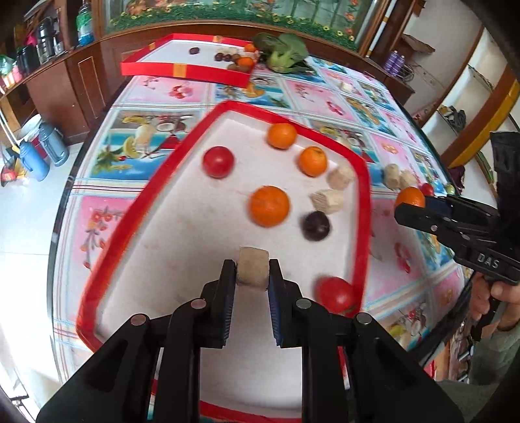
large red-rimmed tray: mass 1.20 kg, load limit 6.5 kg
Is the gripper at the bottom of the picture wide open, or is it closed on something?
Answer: Closed on a pale chunk
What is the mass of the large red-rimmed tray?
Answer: The large red-rimmed tray has a mass of 1.20 kg.
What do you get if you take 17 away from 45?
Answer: 28
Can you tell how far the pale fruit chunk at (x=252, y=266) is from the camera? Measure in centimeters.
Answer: Roughly 11.0cm
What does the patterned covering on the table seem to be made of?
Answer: Printed fabric or plastic
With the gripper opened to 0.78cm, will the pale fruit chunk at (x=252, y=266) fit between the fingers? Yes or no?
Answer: No
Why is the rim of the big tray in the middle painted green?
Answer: The rim of the big tray is actually red, not green.
